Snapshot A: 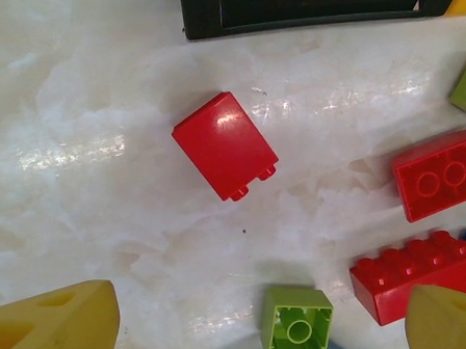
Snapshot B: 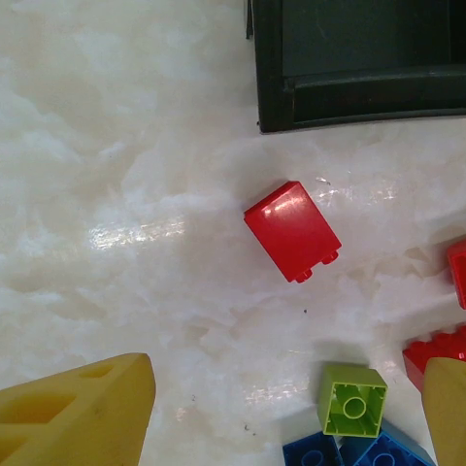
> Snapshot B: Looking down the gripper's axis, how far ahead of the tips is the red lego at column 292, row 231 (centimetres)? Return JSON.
{"result_cm": 9.5}
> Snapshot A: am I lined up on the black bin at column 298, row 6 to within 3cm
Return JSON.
{"result": false}
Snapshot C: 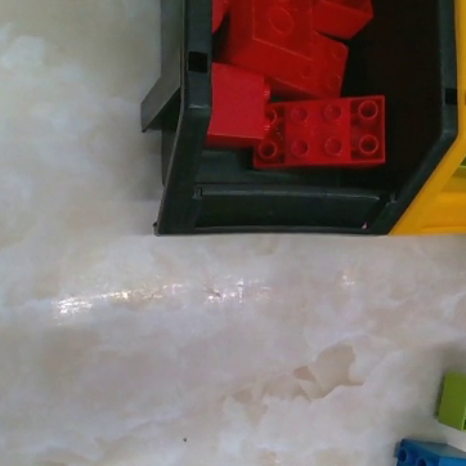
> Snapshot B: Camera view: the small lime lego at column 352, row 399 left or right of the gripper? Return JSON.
{"result": "right"}
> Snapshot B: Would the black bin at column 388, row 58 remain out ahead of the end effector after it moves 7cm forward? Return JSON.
{"result": true}
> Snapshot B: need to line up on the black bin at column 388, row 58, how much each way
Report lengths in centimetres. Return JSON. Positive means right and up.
{"right_cm": 5.3, "up_cm": 6.8}
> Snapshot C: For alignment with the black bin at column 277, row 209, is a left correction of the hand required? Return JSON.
{"result": false}
